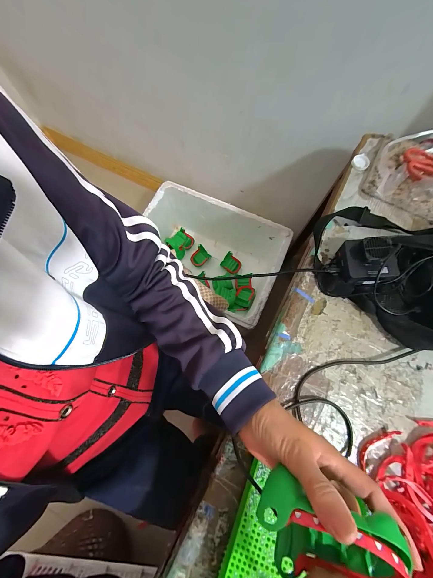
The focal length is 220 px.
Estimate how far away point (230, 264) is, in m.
1.116
